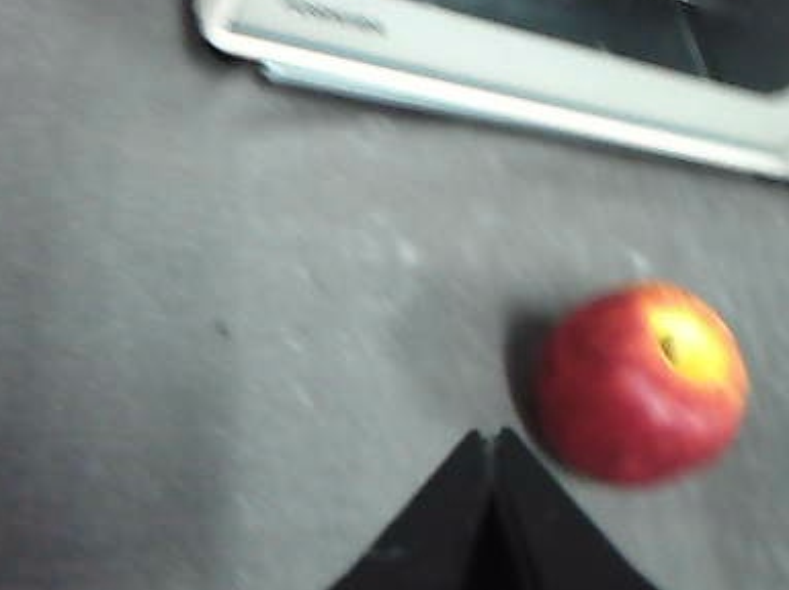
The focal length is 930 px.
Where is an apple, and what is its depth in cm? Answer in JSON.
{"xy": [644, 382], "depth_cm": 31.4}
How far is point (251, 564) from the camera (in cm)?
27.7
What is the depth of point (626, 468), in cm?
32.4
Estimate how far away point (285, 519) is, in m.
0.29
